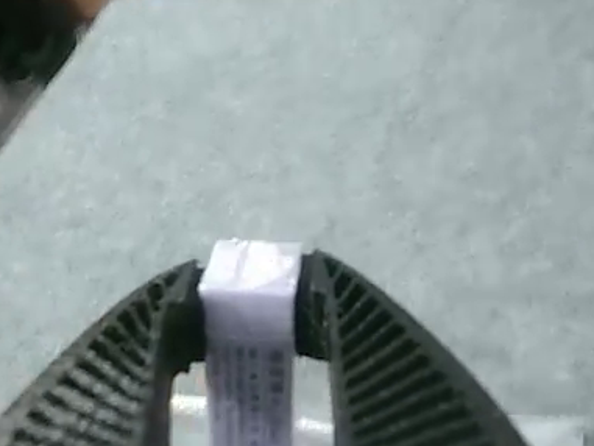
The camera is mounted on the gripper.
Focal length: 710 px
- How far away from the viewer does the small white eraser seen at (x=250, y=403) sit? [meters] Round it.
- 0.13 meters
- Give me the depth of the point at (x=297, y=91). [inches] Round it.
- 20 inches
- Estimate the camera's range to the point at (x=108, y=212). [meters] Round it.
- 0.52 meters
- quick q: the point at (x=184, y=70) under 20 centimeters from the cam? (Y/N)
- N
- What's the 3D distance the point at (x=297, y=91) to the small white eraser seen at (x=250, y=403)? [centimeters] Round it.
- 39 centimeters
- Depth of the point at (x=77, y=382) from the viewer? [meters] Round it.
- 0.10 meters
